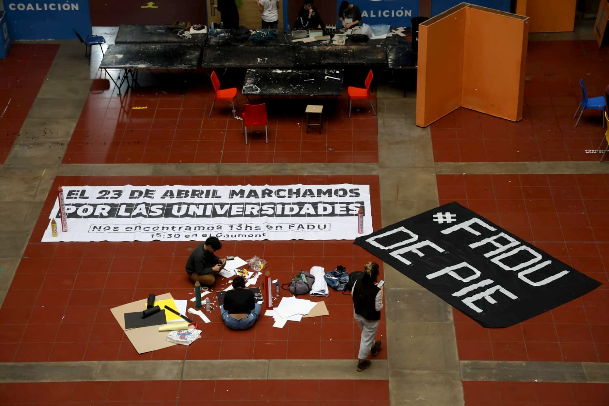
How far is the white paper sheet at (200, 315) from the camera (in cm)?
1357.8
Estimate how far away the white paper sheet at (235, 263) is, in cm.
1449.2
